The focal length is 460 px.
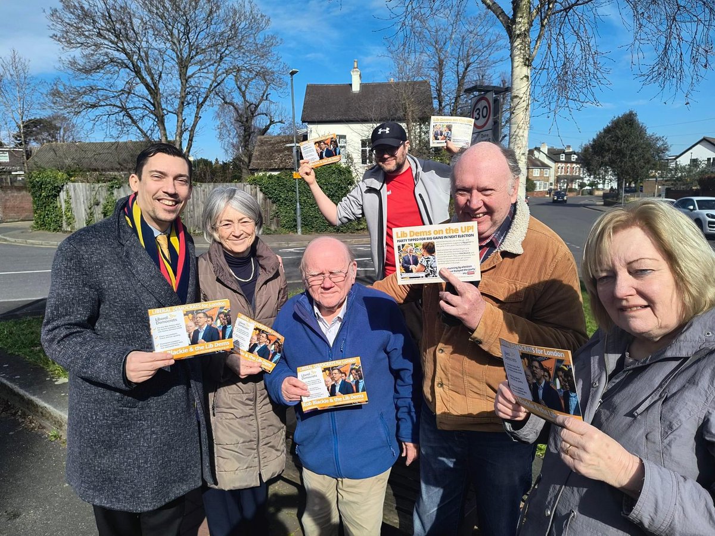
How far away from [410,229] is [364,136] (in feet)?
102

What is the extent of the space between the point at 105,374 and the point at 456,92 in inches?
1029

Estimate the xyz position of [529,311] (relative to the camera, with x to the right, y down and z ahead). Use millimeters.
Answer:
(784, 197, 2107)

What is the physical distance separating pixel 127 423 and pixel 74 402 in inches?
10.6

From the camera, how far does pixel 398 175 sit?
359cm

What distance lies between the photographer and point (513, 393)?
5.58 ft

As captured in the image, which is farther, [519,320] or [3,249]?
[3,249]

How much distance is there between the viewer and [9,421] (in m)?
4.58

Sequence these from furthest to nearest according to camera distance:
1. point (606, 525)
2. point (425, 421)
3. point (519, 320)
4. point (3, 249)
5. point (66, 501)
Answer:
point (3, 249), point (66, 501), point (425, 421), point (519, 320), point (606, 525)

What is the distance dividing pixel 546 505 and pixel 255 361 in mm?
1510

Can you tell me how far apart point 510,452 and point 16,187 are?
120 feet

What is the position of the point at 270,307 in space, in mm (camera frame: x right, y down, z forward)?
(-510, 230, 2719)

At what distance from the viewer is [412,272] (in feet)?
6.83

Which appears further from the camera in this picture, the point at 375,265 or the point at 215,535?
the point at 375,265

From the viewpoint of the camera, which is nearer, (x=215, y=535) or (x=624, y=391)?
(x=624, y=391)

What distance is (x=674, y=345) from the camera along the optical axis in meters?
1.39

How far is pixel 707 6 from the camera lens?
16.4ft

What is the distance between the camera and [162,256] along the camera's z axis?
7.64 ft

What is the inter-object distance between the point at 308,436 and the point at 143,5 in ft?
92.0

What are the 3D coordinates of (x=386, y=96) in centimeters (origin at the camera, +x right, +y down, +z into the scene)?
(197, -1146, 3080)

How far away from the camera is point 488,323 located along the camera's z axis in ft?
6.39

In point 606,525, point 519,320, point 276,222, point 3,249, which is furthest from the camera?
point 276,222

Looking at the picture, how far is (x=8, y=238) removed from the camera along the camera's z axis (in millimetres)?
20219
